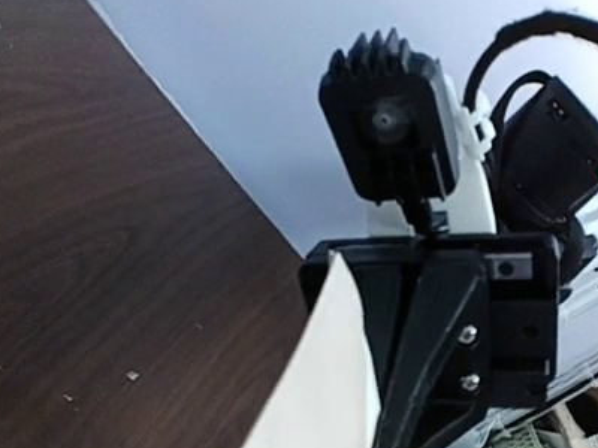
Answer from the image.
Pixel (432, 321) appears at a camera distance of 14.9 centimeters.
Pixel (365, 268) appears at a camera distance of 17.6 centimeters.
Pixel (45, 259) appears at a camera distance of 35.4 centimeters.
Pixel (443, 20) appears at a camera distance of 60.8 centimeters.
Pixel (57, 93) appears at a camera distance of 48.7 centimeters.
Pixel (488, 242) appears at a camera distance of 17.8 centimeters.
